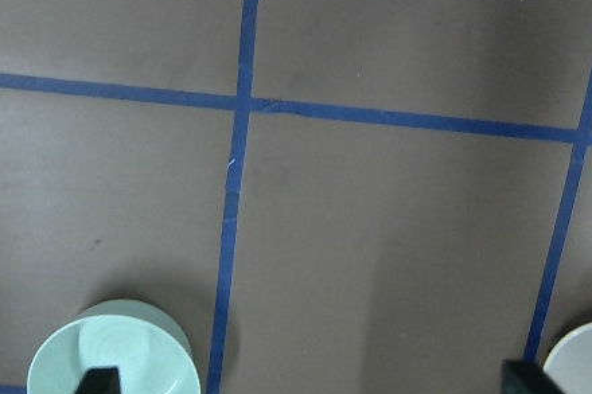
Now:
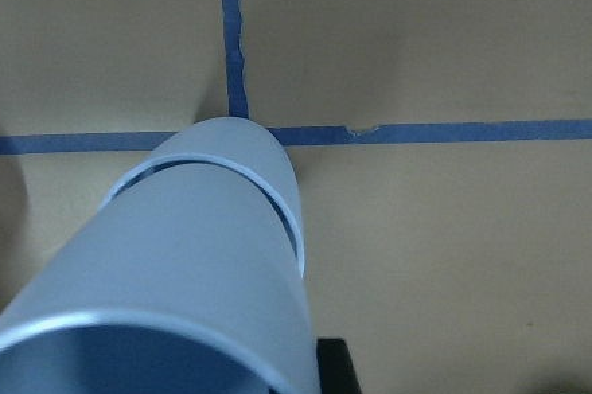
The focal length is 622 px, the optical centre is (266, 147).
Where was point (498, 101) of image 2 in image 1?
[70, 64]
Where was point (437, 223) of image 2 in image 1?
[28, 153]
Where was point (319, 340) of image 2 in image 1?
on the gripper
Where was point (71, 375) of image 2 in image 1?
out of view
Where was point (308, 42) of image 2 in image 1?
out of view
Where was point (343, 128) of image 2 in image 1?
out of view
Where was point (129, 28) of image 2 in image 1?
out of view
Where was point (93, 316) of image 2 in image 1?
out of view
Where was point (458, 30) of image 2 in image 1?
[41, 8]
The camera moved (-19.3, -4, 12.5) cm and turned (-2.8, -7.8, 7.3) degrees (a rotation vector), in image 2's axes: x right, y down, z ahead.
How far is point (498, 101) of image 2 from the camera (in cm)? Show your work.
Same point in image 1: (70, 64)
Lens distortion: small
Corrected for the turn = (70, 64) rotated by (2.8, 7.8, -7.3) degrees = (148, 56)
Disparity in x = 148 - 498 = -350 px
Pixels from centre = 148 - 266 = -118 px
Depth = (focal length * move right - pixels from centre * move ahead) / disparity = (622 * (-19.3) - (-118) * 12.5) / (-350) = (-12004.6 - (-1475)) / (-350) = -10529.6 / (-350) = 30.1 cm
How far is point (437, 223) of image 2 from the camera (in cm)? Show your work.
Same point in image 1: (28, 153)
Lens distortion: small
Corrected for the turn = (28, 153) rotated by (2.8, 7.8, -7.3) degrees = (121, 147)
Disparity in x = 121 - 437 = -316 px
Pixels from centre = 121 - 266 = -145 px
Depth = (focal length * move right - pixels from centre * move ahead) / disparity = (622 * (-19.3) - (-145) * 12.5) / (-316) = (-12004.6 - (-1812.5)) / (-316) = -10192.1 / (-316) = 32.3 cm
